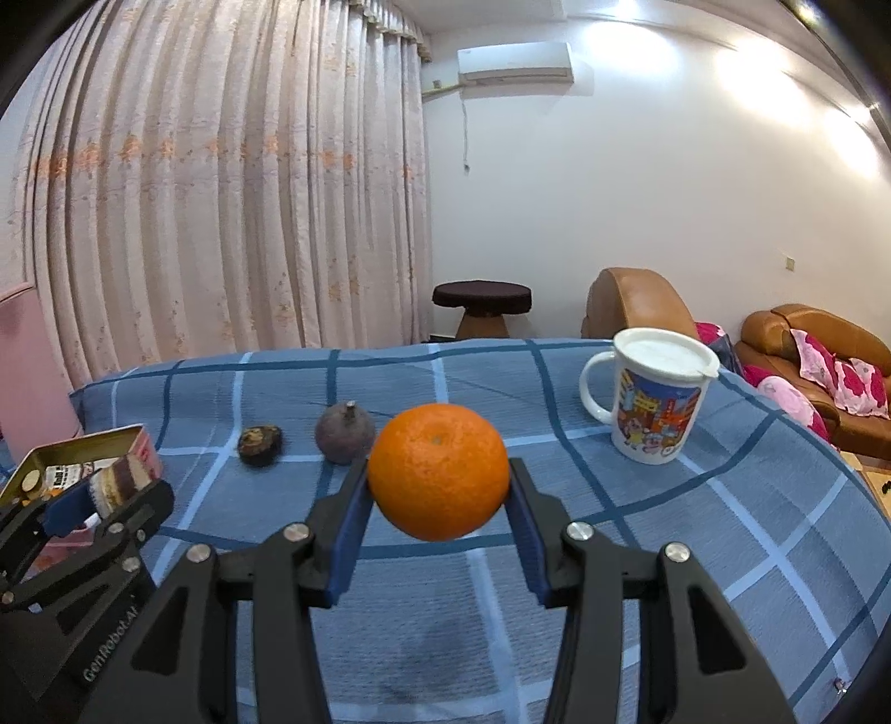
Which sits closer to the frame's right border: the lidded white mug or the fruit seen at (346,434)? -> the lidded white mug
Pushing it away from the image centre, which direction does the chestnut go: right or left? -> left
If one person said the chestnut is left of the orange seen at (438,470) and another said the orange seen at (438,470) is left of the chestnut, which claim would be right, the first claim or the second claim? -> the first claim
If the camera pans right, will the lidded white mug drift toward the middle of the frame? -> yes
